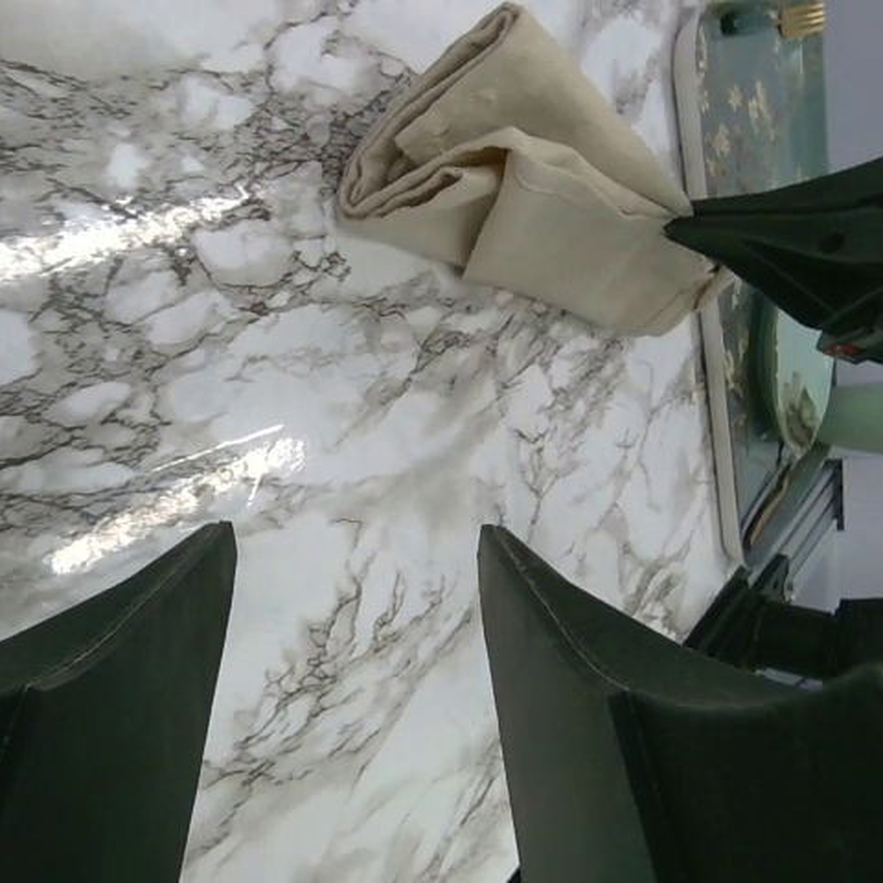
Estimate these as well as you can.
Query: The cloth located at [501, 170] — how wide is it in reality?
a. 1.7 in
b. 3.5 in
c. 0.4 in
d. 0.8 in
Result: b
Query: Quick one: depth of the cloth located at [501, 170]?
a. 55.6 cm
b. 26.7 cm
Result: b
